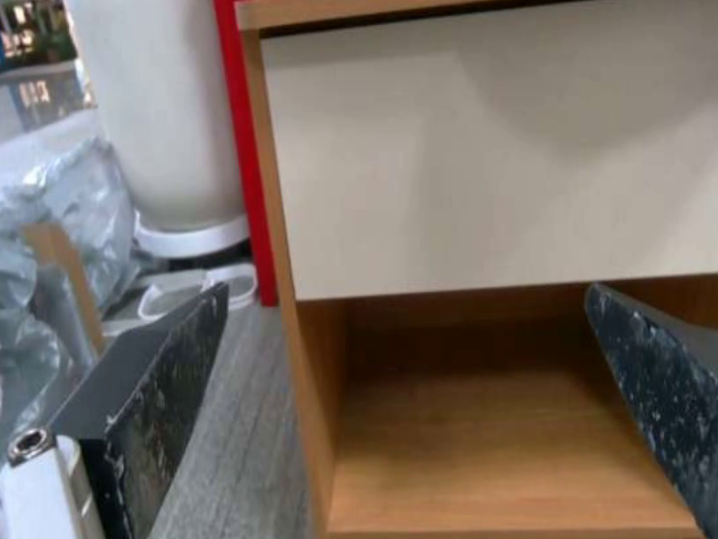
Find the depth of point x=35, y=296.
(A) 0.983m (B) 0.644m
(B) 0.644m
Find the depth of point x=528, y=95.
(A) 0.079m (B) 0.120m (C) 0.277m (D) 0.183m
(C) 0.277m
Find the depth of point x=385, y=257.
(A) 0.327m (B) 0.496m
(A) 0.327m
